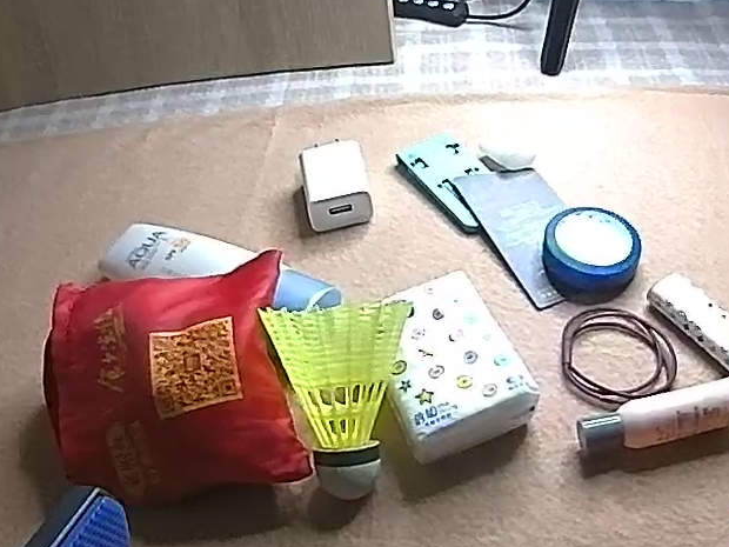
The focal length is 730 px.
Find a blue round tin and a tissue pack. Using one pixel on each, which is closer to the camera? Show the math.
Blue round tin: pixel (592, 249), depth ≈ 35.9 cm
Tissue pack: pixel (468, 365), depth ≈ 30.4 cm
Compare the depths: 30.4 < 35.9
Closer to the camera: tissue pack
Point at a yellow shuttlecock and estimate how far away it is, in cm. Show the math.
Pixel: (345, 382)
Edge pixels: (335, 306), (350, 499)
Apparent span = √((350 - 335)² + (499 - 306)²) = 194 px
Real span ≈ 7.8 cm
Depth = focal length · real span / apparent span = 730 · 7.8 / 194 = 29.4 cm
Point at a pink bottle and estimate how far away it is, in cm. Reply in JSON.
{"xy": [668, 418], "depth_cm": 28.6}
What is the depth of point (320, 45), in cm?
52.4
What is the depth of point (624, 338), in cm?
33.8
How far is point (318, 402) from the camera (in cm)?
28.0
